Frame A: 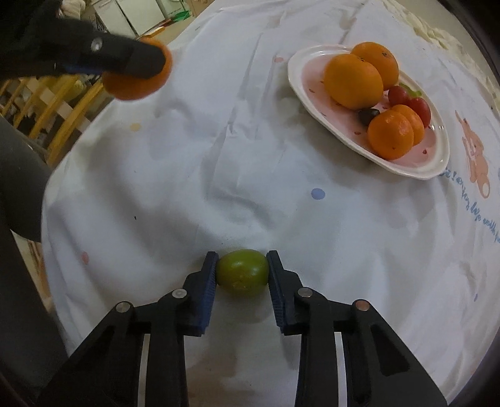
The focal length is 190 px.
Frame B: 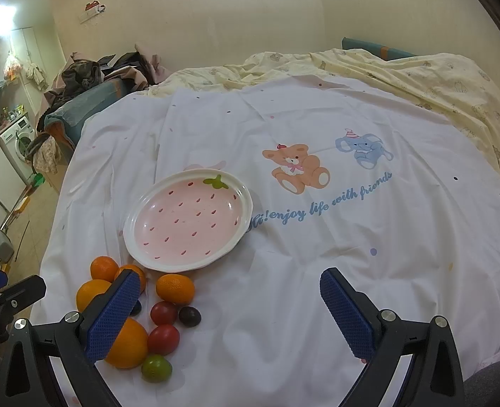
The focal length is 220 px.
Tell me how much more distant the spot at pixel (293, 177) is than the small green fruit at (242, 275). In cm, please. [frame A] The spot at pixel (293, 177) sits 3.5 cm further back.
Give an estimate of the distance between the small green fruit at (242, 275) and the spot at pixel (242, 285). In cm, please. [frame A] Looks like 0.5 cm.
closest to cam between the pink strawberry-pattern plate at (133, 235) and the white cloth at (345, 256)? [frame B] It's the white cloth.
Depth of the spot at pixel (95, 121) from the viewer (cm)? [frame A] The camera is 15.5 cm from the spot at pixel (95, 121).
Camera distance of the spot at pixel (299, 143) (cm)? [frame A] It's roughly 14.5 cm from the lens.
